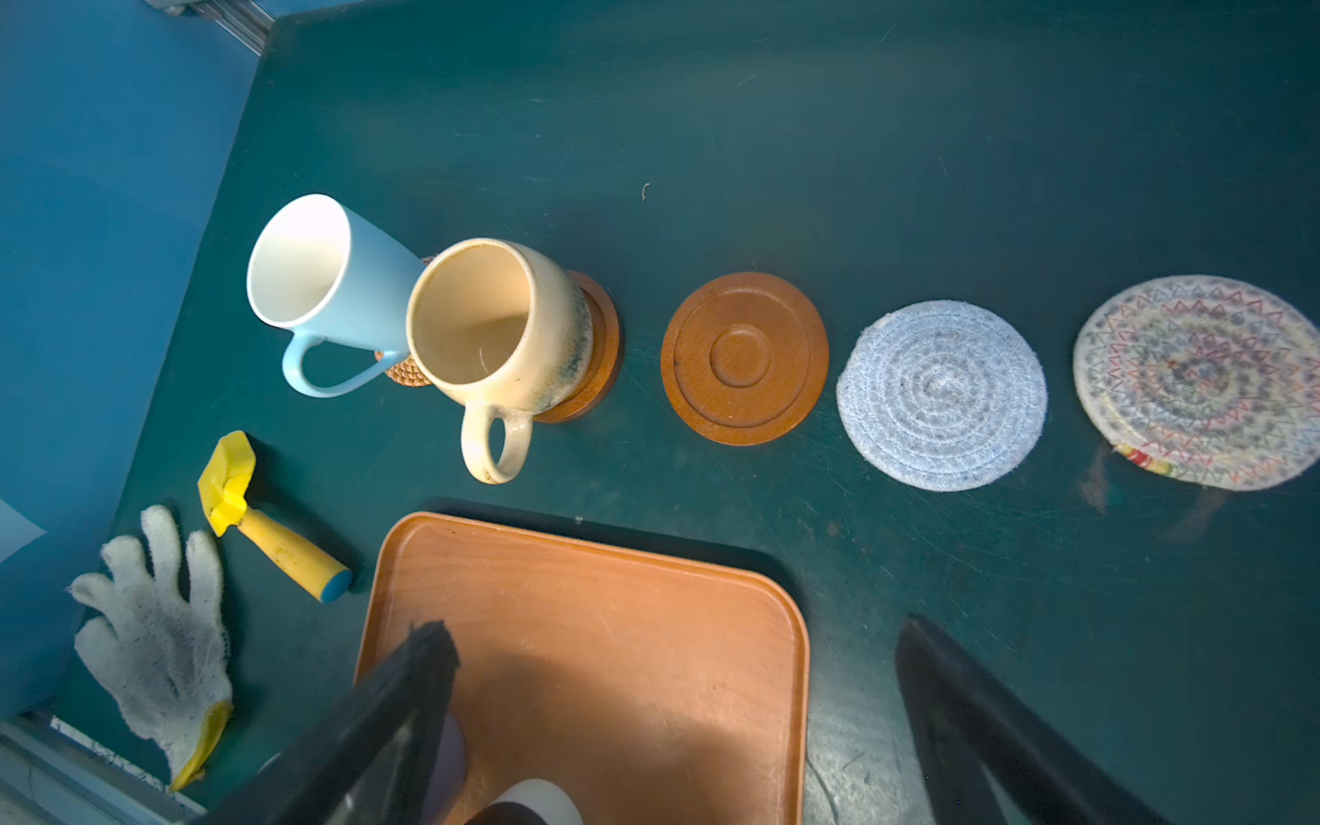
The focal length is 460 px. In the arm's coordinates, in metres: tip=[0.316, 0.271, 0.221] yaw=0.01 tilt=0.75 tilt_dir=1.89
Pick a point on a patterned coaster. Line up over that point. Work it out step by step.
Patterned coaster: pixel (1200, 382)
Spot straight below the gripper: (752, 548)
Error right in the picture ≈ 0.236 m
Error up in the picture ≈ 0.080 m
Picture right, in the arm's axes = (cos(yaw), sin(yaw)) = (cos(0.01), sin(0.01)) = (1.000, 0.010)
Picture up, in the arm's axes = (-sin(yaw), cos(yaw)) = (-0.010, 1.000)
Move = error right × picture right + error up × picture up = 0.236 × (1.000, 0.010) + 0.080 × (-0.010, 1.000) = (0.235, 0.082) m
New position = tip + move = (0.316, 0.271) + (0.235, 0.082) = (0.551, 0.353) m
Length of the move = √(0.235² + 0.082²) = 0.249 m
Lined up before moving (within 0.02 m)? 0.249 ≥ 0.02, so no
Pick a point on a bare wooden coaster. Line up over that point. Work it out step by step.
Bare wooden coaster: pixel (743, 358)
Spot straight below the gripper: (752, 548)
Error right in the picture ≈ 0.001 m
Error up in the picture ≈ 0.113 m
Picture right, in the arm's axes = (cos(yaw), sin(yaw)) = (cos(0.01), sin(0.01)) = (1.000, 0.010)
Picture up, in the arm's axes = (-sin(yaw), cos(yaw)) = (-0.010, 1.000)
Move = error right × picture right + error up × picture up = 0.001 × (1.000, 0.010) + 0.113 × (-0.010, 1.000) = (0.000, 0.113) m
New position = tip + move = (0.316, 0.271) + (0.000, 0.113) = (0.316, 0.384) m
Length of the move = √(0.000² + 0.113²) = 0.113 m
Lined up before moving (within 0.02 m)? 0.113 ≥ 0.02, so no
